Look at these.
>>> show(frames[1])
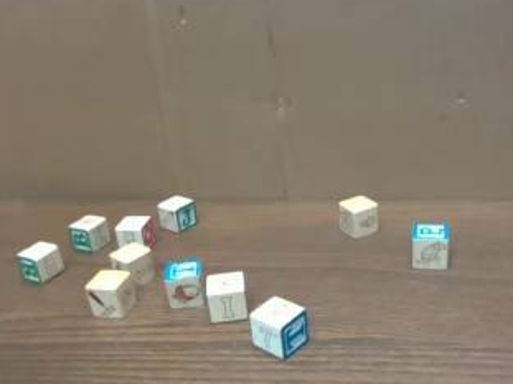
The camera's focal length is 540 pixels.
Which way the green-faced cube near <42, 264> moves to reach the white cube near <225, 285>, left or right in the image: right.
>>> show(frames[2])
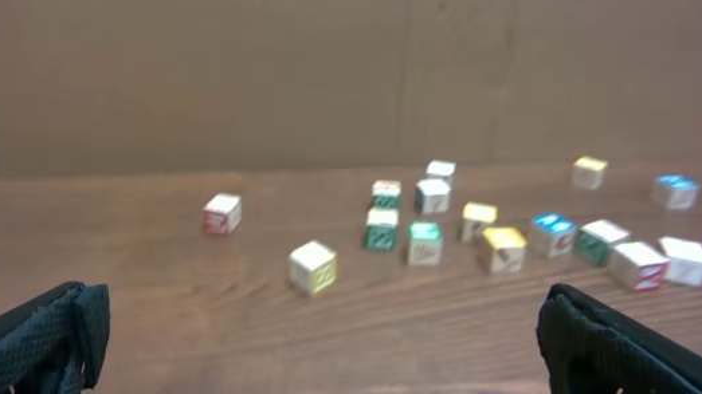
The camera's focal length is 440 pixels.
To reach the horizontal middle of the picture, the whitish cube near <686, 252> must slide left.
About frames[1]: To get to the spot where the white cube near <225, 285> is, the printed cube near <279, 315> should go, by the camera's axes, 4.1 cm to the left, 1.6 cm up and 4.7 cm forward.
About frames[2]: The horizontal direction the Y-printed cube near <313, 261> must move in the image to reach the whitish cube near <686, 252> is right.
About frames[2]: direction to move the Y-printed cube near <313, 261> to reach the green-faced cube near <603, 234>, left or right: right
